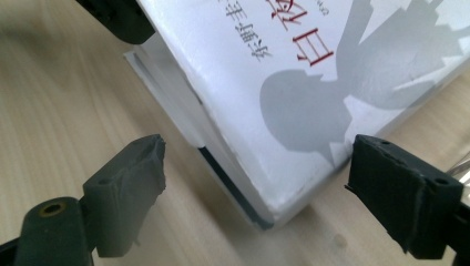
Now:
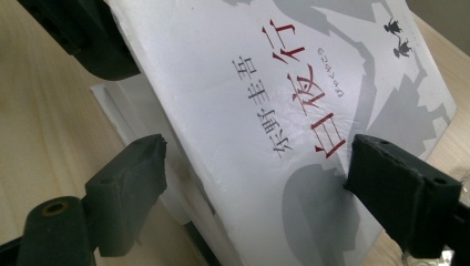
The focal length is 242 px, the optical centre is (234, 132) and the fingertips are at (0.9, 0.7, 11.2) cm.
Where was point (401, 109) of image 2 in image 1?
[409, 25]
